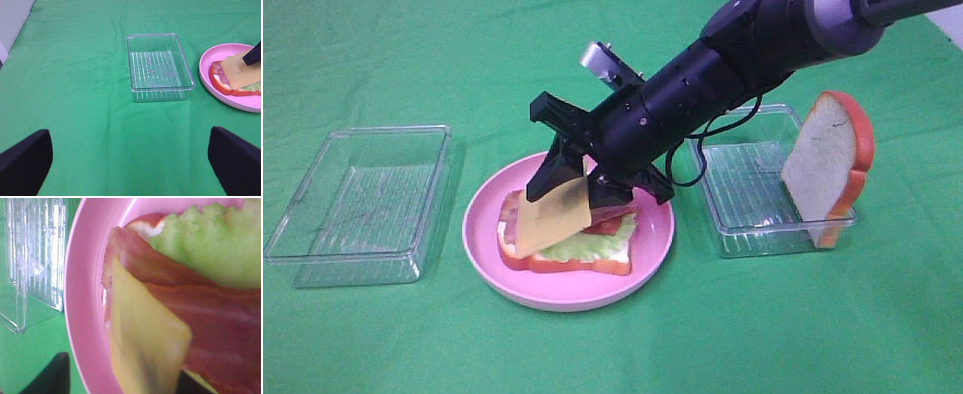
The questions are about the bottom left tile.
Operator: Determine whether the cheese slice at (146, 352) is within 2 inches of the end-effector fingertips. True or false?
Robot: True
